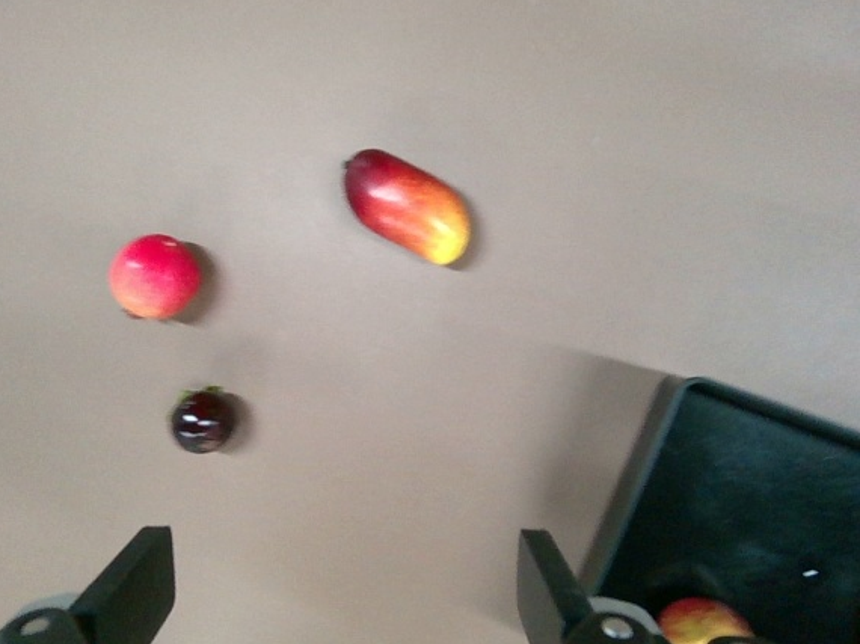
**I'd like to know the width of the small dark round fruit. Tell me briefly.**
6.0 centimeters wide.

**How far from the camera would you say the apple is? Tell me briefly.**
The depth is 42.3 centimeters.

